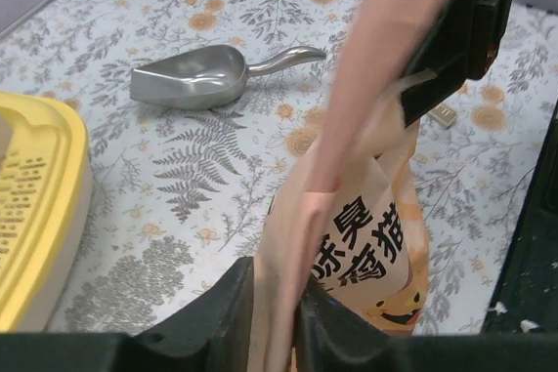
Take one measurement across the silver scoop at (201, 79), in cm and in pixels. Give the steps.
Real size ≈ 21.8 cm
Edge pixels: (133, 99), (313, 47)
Size in pixels = √((313 - 133)² + (99 - 47)²) = 187 px
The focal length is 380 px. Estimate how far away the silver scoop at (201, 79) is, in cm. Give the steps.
Distance = focal length × real size / size in pixels = 380 × 21.8 / 187 = 44.3 cm
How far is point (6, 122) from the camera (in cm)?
35.7
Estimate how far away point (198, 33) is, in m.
0.533
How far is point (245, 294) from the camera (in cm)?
11.7
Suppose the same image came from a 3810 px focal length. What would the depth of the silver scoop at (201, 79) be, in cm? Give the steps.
Distance = focal length × real size / size in pixels = 3810 × 21.8 / 187 = 444.2 cm
